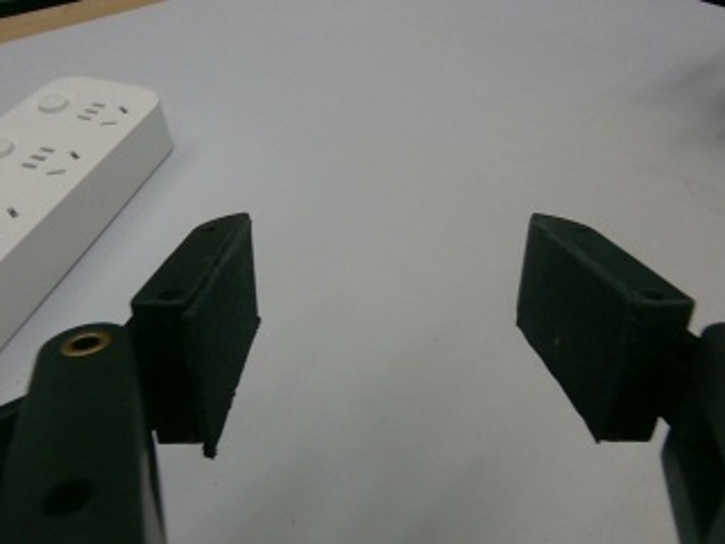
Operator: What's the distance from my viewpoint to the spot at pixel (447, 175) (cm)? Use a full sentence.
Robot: The distance between the lens and the spot at pixel (447, 175) is 29.1 centimeters.
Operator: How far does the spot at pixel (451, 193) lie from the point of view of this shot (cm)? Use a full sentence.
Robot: The spot at pixel (451, 193) is at a depth of 27.9 centimeters.
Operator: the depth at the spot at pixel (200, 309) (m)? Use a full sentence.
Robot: The spot at pixel (200, 309) appears at a camera distance of 0.077 meters.
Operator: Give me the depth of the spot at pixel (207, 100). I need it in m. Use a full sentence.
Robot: The spot at pixel (207, 100) is at a depth of 0.330 meters.
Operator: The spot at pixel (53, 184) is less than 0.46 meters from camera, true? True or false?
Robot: True
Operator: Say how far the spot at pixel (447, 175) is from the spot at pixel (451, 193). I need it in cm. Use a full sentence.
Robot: The straight-line distance between the spot at pixel (447, 175) and the spot at pixel (451, 193) is 1.7 centimeters.
